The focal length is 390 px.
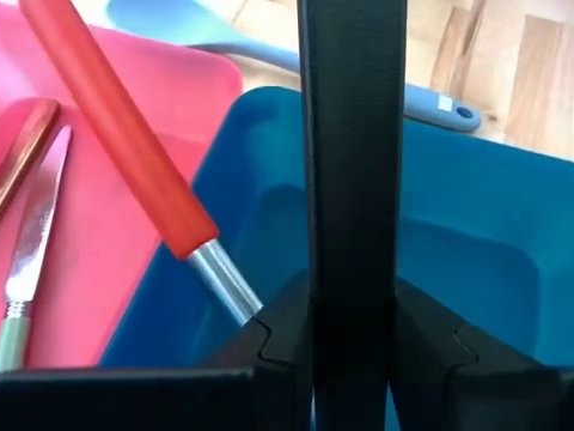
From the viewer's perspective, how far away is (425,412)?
0.067m

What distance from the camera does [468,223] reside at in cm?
20.7

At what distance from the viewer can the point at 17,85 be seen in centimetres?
25.6

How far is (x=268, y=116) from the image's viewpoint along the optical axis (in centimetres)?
19.4

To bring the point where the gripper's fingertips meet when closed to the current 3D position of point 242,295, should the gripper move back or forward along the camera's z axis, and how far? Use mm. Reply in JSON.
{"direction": "forward", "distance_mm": 31}

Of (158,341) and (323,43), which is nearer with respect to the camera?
(323,43)

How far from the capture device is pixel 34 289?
20.5cm

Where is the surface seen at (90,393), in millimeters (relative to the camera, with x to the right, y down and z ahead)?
(-18, 17, 37)

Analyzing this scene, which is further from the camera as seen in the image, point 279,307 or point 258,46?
point 258,46

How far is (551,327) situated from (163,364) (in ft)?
0.633

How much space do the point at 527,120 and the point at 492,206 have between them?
10.6cm

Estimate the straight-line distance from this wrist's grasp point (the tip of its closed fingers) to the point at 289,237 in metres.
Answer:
0.112

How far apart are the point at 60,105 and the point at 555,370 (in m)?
0.301

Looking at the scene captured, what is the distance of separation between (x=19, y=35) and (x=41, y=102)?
48 millimetres

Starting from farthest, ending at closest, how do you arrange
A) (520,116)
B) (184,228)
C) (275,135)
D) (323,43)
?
(520,116) > (275,135) > (184,228) > (323,43)

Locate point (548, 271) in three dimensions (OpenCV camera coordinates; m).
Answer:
(0.142, 0.030, 0.201)

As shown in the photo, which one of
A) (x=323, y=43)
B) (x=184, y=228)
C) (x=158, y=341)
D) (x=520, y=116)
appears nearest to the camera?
(x=323, y=43)

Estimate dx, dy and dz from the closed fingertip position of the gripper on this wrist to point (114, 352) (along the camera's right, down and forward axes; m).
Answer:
(-0.075, 0.026, 0.024)

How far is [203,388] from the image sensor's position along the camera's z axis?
36mm

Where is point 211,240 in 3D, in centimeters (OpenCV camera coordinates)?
(-2.7, 0.9, 13.9)

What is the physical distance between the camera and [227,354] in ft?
0.205

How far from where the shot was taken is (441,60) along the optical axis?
0.282 meters

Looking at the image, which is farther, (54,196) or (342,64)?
(54,196)

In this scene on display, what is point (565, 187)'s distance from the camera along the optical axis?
0.167m

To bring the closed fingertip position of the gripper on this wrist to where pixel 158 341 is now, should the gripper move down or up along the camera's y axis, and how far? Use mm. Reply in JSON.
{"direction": "down", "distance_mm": 31}

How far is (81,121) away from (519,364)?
27.6 cm

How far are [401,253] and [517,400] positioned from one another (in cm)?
17.5
